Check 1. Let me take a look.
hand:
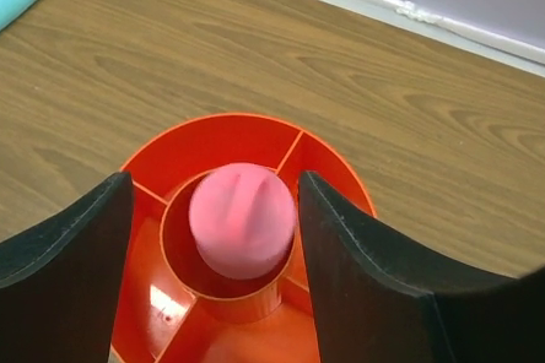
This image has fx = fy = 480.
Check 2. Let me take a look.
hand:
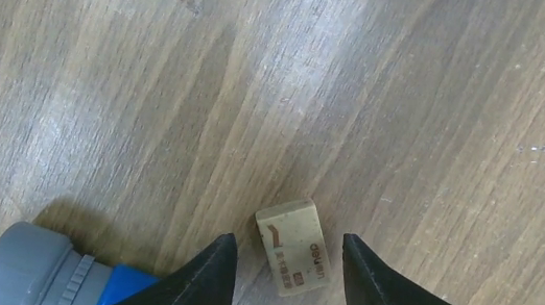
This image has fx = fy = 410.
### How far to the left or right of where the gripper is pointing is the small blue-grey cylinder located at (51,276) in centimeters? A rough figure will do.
Best guess: 7 centimeters left.

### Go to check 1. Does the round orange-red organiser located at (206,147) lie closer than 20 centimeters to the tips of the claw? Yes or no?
Yes

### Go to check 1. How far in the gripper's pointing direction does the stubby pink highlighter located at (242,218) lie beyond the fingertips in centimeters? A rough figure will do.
Roughly 1 centimeter.

